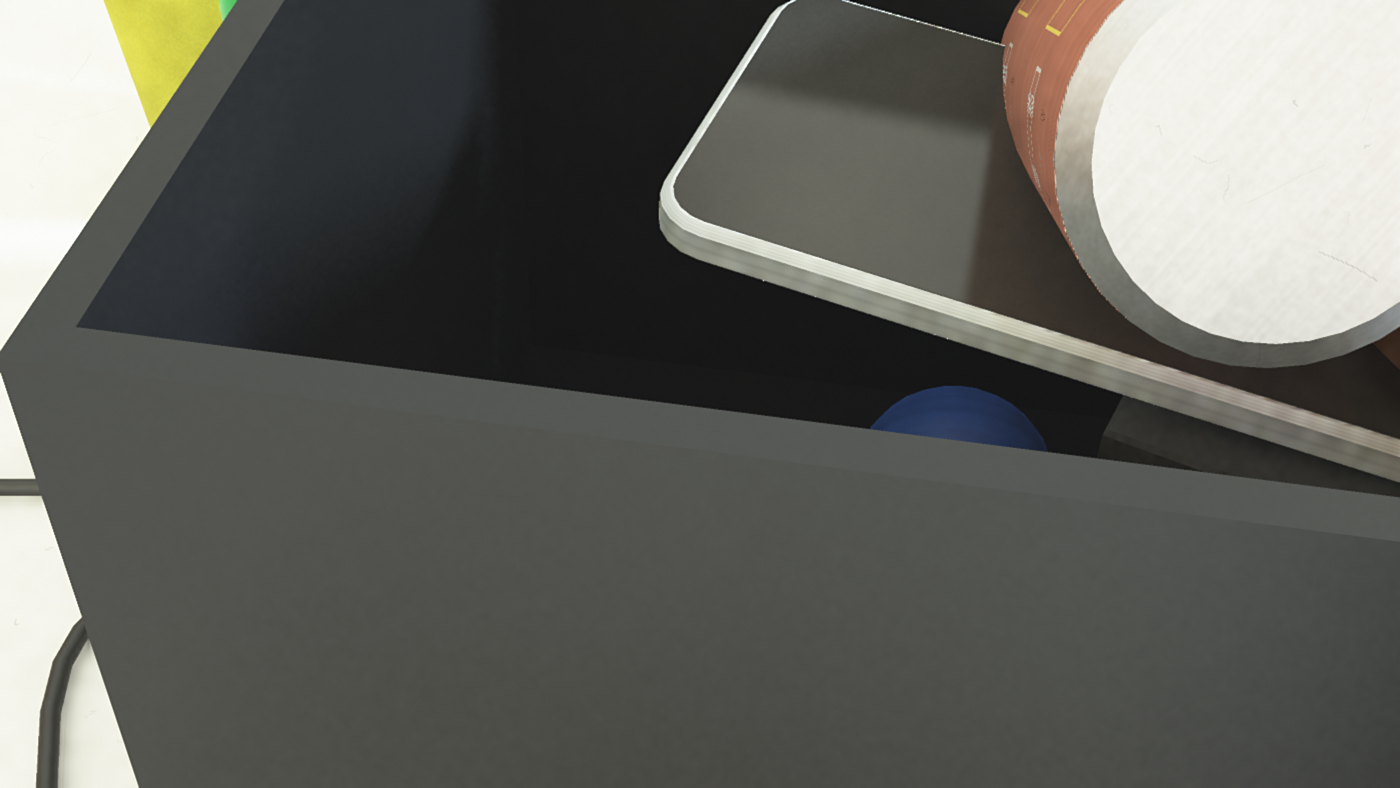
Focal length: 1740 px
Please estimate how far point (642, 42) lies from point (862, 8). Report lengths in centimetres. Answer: 6.1 cm.
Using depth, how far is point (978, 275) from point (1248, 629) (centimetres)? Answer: 10.9 cm.
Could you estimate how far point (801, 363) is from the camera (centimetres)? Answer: 42.4 cm.
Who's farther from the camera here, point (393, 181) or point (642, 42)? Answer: Point (642, 42).
